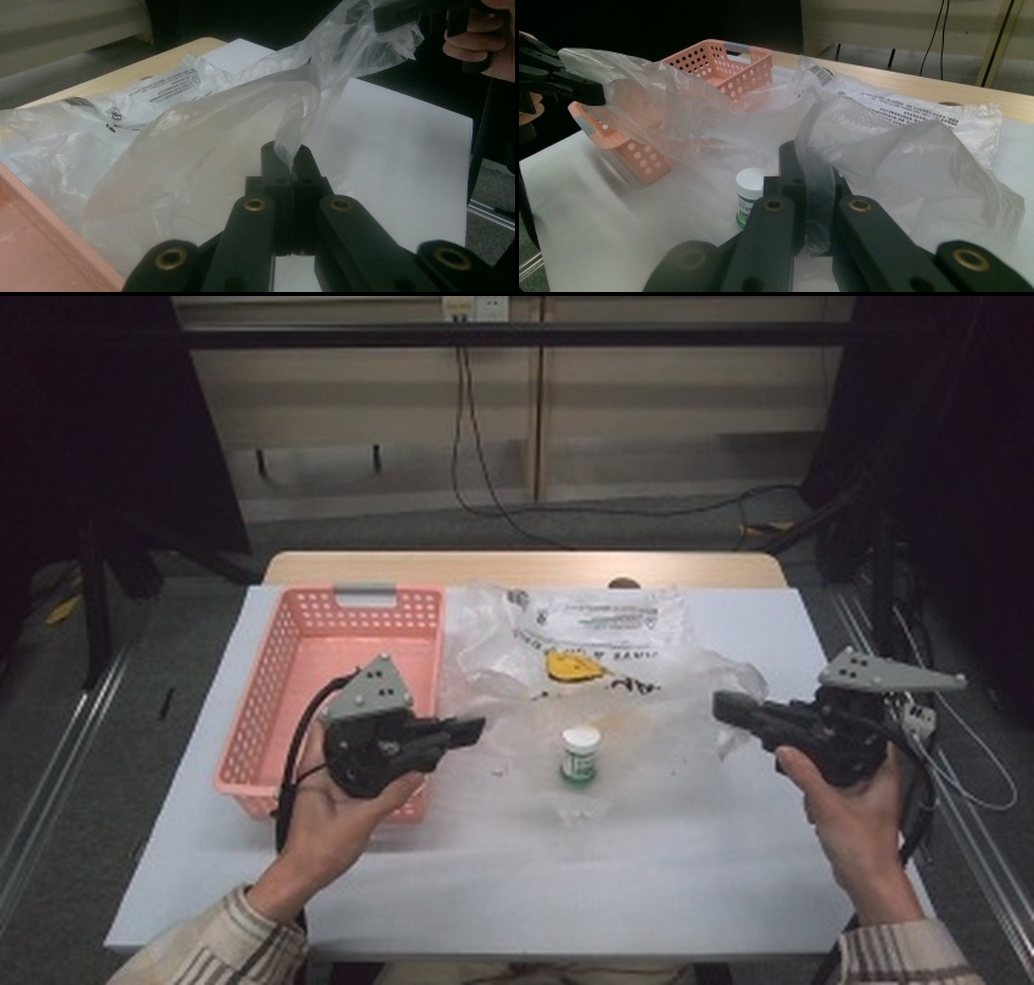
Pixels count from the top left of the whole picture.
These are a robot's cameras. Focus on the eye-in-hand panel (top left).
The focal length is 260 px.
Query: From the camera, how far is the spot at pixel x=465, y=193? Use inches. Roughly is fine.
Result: Somewhere near 13 in.
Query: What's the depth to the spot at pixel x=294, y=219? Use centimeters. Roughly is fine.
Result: The spot at pixel x=294, y=219 sits about 8 cm away.
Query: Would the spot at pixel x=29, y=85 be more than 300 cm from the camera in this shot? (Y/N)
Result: N.
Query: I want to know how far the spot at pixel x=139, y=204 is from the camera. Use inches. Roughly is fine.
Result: About 10 in.
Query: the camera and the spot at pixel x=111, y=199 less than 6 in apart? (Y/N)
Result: N.
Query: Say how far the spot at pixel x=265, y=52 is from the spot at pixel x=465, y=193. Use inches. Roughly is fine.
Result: ~17 in
